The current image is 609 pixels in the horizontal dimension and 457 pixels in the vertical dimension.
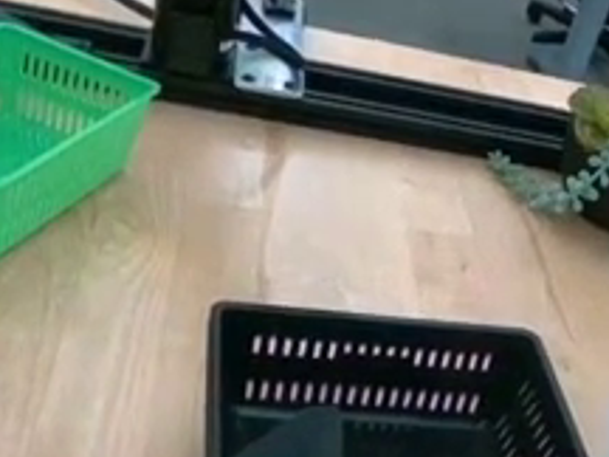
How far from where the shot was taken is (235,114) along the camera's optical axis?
66.5 cm

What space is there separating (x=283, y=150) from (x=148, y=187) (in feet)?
0.35

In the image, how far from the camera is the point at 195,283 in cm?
50.3

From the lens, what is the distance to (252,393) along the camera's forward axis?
1.376 feet

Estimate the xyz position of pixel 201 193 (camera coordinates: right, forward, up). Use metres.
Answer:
(-0.060, 0.574, 0.021)

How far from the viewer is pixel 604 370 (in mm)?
501

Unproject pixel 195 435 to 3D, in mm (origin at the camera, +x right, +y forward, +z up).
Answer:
(-47, 414, -93)

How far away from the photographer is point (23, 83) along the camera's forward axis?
0.59 m

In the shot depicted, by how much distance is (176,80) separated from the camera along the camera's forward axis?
2.145ft

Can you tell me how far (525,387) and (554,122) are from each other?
0.35 metres

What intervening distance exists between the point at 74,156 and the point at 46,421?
0.500ft

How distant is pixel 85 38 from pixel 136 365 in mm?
327

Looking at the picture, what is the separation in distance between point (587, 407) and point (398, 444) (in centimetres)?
11.9

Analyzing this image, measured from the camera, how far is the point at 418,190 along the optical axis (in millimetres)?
626

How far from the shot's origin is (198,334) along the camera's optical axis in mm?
469

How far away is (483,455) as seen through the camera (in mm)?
426

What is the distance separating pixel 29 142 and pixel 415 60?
0.34 m

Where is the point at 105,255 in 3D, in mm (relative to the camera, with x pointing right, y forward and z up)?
(-104, 508, -15)
